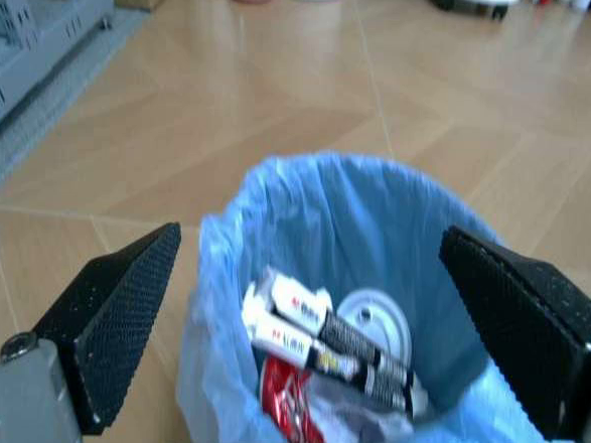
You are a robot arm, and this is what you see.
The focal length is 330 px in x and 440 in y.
[request] Check which of the point at (436, 236) and the point at (164, 418) is farther from the camera.
[reply] The farther one is the point at (164, 418).
[request] Checking: how far is the point at (315, 83) from my camera right now? (Unit: mm)
[reply] That's 973 mm.
[request] For this image, determine the depth of the point at (406, 118). (Unit: mm)
[reply] It's 895 mm away.
[request] The point at (98, 74) to the point at (406, 118), how far? (Unit: mm)
[reply] Straight line: 863 mm.
[request] How far apart are the point at (436, 236) and the point at (315, 83) in real space, point to point? (Unit: mm)
[reply] 740 mm or so.
[request] distance from camera to the point at (356, 359)? (Unit: mm)
[reply] The point at (356, 359) sits about 305 mm away.
[request] Tell me the distance from the viewpoint to the point at (98, 74). (Unit: mm)
[reply] About 902 mm from the camera.
[request] What's the distance to the point at (555, 126) from the camera position? (Unit: mm)
[reply] Looks like 942 mm.
